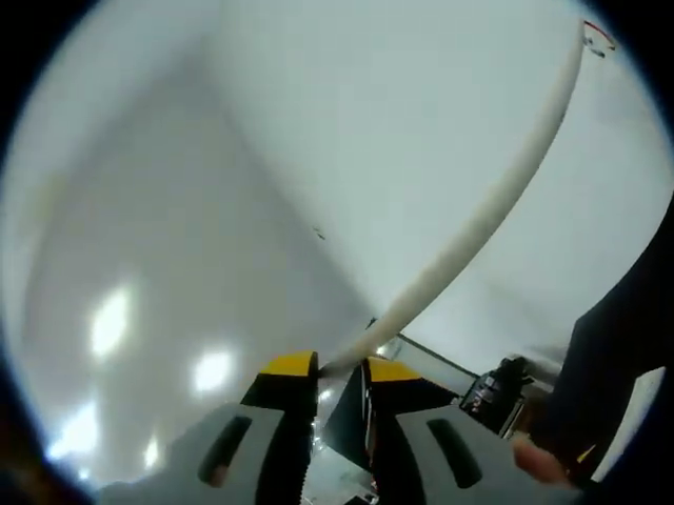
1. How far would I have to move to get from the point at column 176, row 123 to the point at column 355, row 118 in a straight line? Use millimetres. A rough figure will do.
about 1117 mm
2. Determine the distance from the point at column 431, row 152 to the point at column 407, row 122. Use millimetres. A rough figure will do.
about 97 mm
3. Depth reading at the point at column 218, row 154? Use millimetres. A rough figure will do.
about 1134 mm
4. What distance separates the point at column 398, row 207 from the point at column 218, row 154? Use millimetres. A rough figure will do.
about 1119 mm
